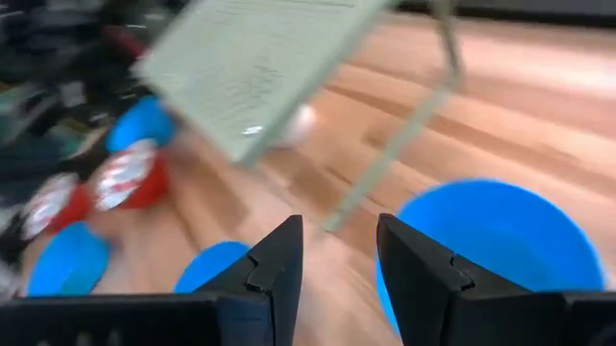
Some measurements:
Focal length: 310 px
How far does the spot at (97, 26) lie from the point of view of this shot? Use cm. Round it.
50 centimetres

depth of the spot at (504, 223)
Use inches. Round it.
8 inches

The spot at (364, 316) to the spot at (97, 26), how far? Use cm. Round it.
59 centimetres

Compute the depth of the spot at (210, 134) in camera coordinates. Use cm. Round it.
24 centimetres

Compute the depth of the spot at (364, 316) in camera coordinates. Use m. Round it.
0.25 metres

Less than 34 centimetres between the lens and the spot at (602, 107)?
Yep

